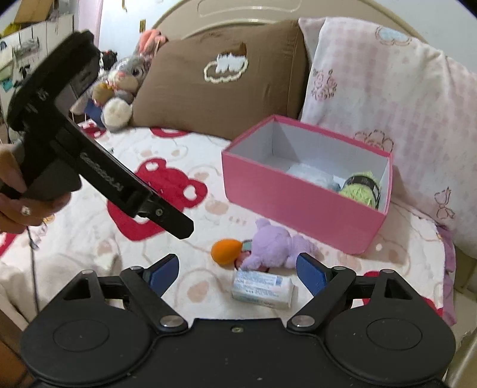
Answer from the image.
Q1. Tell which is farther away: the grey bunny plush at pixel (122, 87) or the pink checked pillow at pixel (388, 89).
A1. The grey bunny plush, I'd say.

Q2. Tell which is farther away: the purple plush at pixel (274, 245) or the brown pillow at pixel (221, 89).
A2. The brown pillow, I'd say.

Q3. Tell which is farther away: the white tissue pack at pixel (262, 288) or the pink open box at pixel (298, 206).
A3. The pink open box, I'd say.

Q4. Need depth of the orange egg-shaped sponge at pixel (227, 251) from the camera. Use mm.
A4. The camera is 311 millimeters from the orange egg-shaped sponge at pixel (227, 251).

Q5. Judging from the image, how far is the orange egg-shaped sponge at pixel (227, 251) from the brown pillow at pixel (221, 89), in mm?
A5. 419 millimeters

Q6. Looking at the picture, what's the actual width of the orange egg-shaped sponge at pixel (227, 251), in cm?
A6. Somewhere near 3.9 centimeters.

